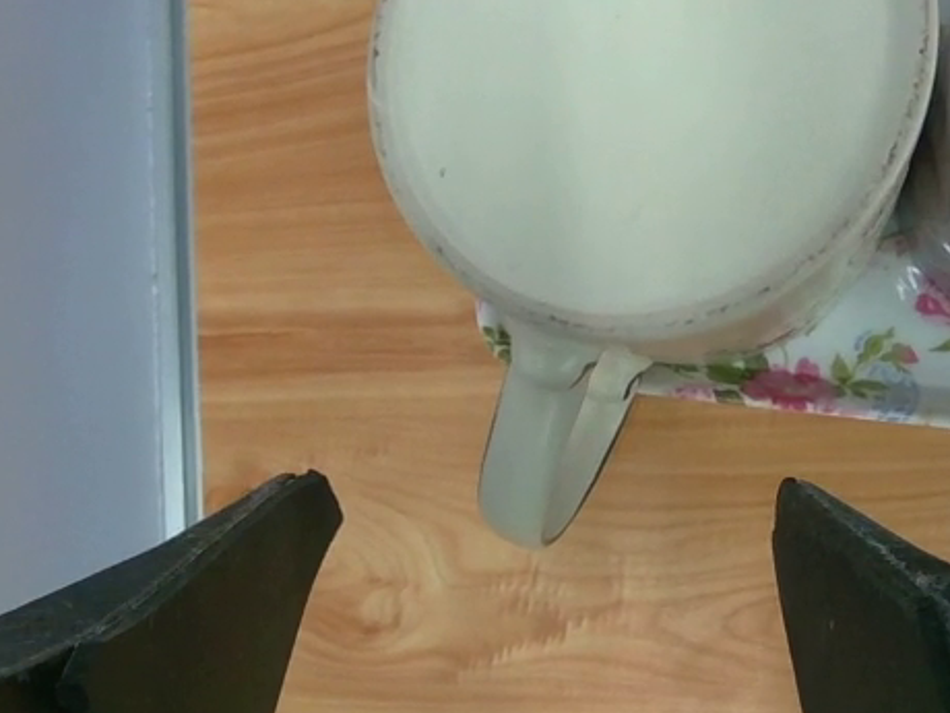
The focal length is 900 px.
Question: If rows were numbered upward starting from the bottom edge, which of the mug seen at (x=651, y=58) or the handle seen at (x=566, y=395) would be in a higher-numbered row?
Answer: the mug

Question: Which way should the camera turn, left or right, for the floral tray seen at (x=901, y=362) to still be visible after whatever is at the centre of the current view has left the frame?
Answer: right

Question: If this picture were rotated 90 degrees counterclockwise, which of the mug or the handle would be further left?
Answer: the mug

